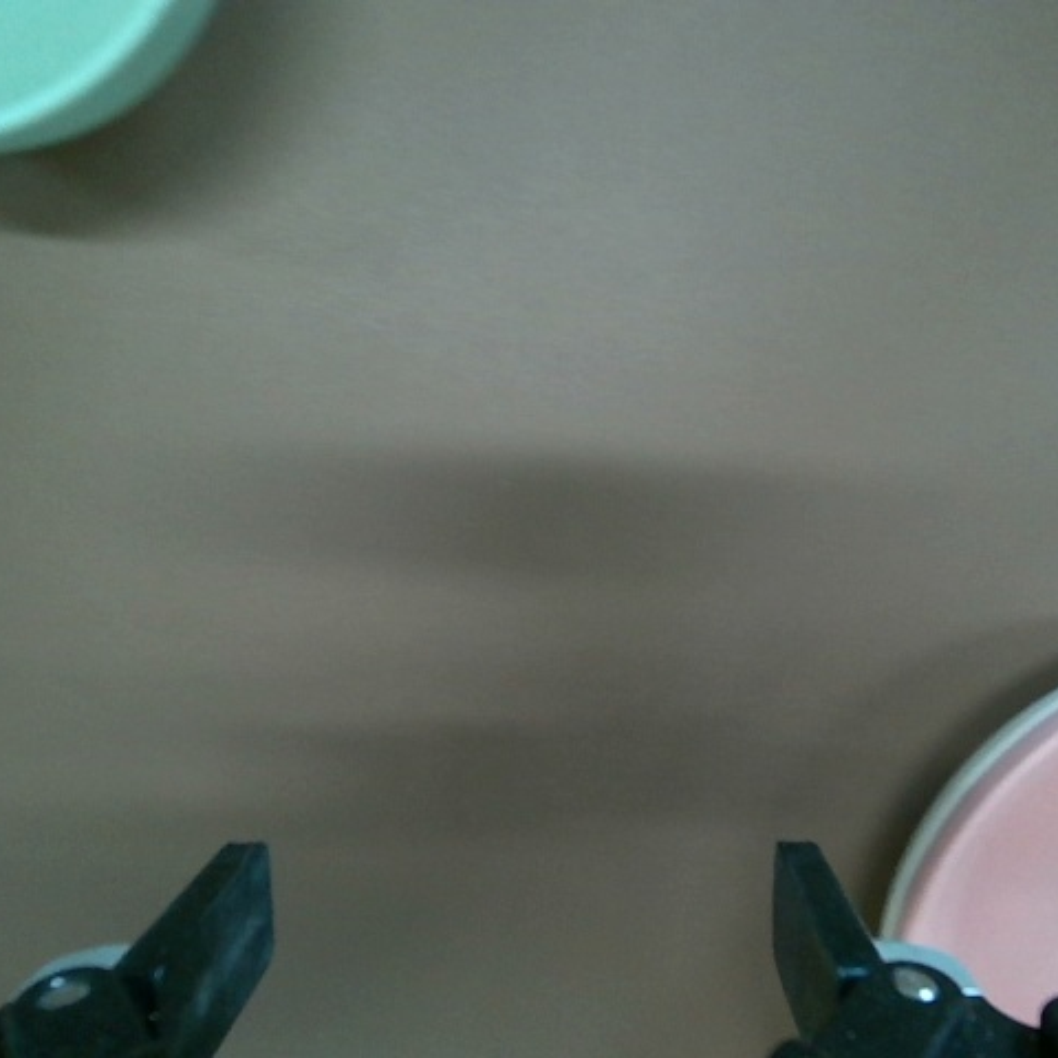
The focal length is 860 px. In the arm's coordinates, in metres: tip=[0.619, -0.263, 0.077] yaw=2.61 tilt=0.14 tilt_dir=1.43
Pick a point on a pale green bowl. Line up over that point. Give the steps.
Pale green bowl: pixel (1, 69)
Where the gripper would land: (526, 693)
Offset right in the image ≈ -0.116 m
Offset up in the image ≈ 0.162 m
Image right, in the arm's axes = (cos(yaw), sin(yaw)) = (cos(2.61), sin(2.61)) = (-0.862, 0.507)
Image up, in the arm's axes = (-sin(yaw), cos(yaw)) = (-0.507, -0.862)
Move = offset right * image right + offset up * image up = -0.116 * (-0.862, 0.507) + 0.162 * (-0.507, -0.862) = (0.018, -0.198) m
New position = tip + move = (0.619, -0.263) + (0.018, -0.198) = (0.637, -0.461) m
Length of the move = sqrt(0.018^2 + (-0.198)^2) = 0.199 m
Lined up before the move (within 0.02 m)? 0.199 >= 0.02, so no
